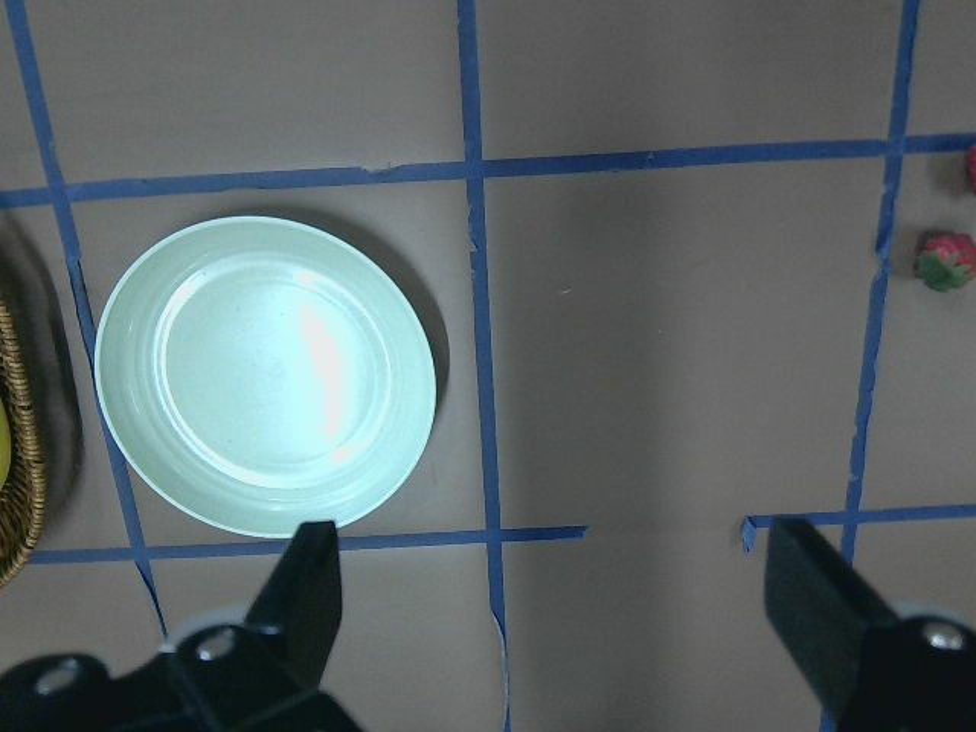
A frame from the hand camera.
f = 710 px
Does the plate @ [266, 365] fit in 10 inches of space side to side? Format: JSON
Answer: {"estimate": true}
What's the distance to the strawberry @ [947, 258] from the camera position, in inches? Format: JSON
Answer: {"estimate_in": 15.5}
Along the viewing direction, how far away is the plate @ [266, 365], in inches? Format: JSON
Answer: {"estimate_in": 16.9}
